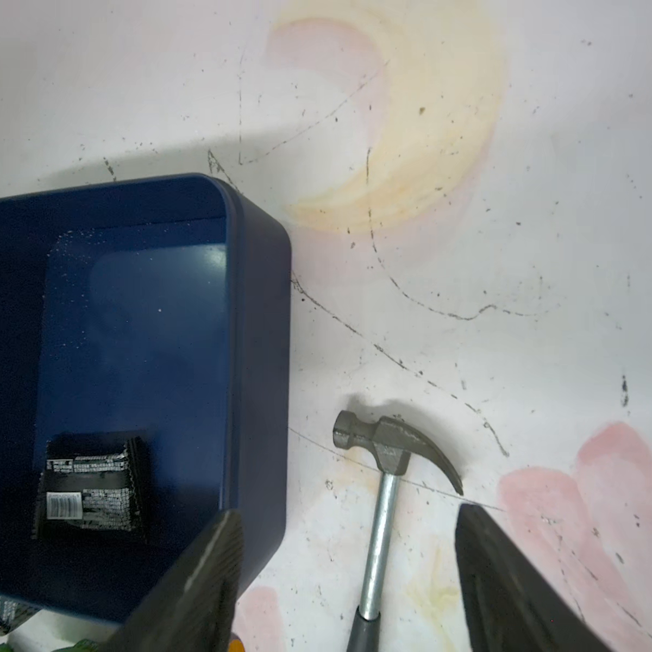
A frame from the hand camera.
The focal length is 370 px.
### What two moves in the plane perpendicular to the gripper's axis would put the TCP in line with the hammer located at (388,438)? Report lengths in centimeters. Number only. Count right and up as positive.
2.0, -3.8

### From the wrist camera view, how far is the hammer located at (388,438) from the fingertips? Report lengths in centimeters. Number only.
8.4

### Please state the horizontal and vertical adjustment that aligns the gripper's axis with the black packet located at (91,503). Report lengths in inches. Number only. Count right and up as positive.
-5.8, -3.7

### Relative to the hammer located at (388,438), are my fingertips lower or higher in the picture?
lower

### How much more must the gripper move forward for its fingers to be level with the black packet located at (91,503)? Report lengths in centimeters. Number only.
8.1

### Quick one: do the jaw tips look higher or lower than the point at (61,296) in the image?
lower

